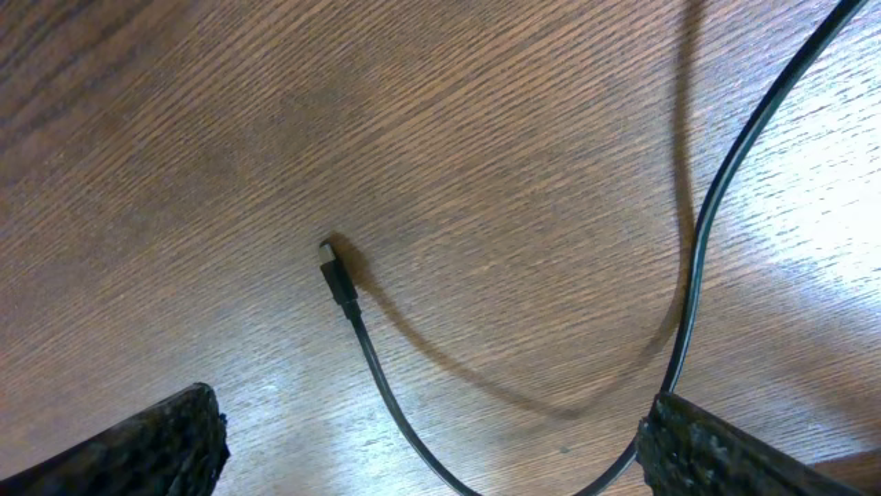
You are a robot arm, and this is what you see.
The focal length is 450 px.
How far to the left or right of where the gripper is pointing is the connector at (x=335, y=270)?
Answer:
From here, 4.1 cm to the left.
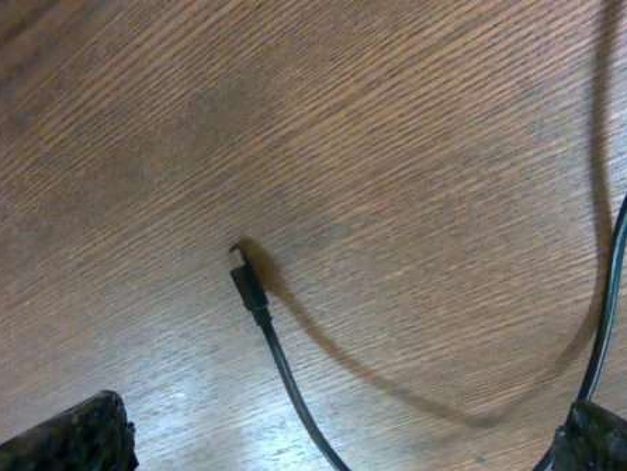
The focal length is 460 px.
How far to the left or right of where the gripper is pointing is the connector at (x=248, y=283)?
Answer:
From here, 4.0 cm to the left.
